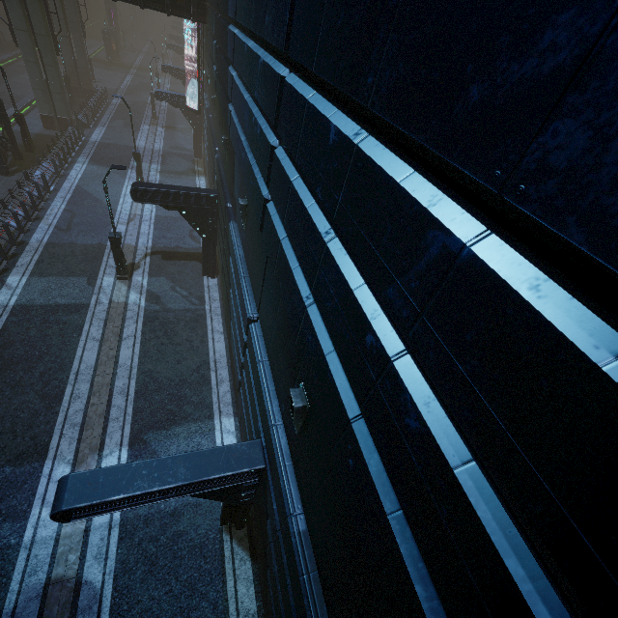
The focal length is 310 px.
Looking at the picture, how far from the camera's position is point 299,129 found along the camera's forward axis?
3.82 metres

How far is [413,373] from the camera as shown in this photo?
207 centimetres

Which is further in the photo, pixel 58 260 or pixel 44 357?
pixel 58 260

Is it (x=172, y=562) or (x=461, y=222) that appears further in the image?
(x=172, y=562)

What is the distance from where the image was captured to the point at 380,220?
226cm

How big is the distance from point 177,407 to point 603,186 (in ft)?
42.4

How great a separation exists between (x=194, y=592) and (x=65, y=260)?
1582 cm

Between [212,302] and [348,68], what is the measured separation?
47.8 ft

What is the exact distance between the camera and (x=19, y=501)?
344 inches

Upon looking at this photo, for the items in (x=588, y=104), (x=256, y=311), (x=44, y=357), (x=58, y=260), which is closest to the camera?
(x=588, y=104)

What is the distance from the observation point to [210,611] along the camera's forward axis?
26.4 feet

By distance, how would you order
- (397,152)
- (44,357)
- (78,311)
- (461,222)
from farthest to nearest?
(78,311), (44,357), (397,152), (461,222)

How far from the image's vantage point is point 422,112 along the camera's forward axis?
6.01ft

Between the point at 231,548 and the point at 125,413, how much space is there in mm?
5803

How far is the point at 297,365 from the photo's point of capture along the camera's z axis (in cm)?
485

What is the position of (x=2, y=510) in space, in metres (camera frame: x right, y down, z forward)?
(-8.46, 5.56, 8.53)

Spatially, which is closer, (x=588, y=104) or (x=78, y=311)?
(x=588, y=104)

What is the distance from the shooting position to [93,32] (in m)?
71.5

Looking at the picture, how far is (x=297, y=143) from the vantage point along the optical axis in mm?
3896

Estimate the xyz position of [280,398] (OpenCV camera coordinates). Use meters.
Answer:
(-0.54, 1.71, 5.90)

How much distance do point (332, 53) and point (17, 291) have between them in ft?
56.8

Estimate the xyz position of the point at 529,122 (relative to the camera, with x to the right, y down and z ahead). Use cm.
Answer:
(90, -76, 126)

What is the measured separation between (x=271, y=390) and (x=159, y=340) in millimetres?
9366
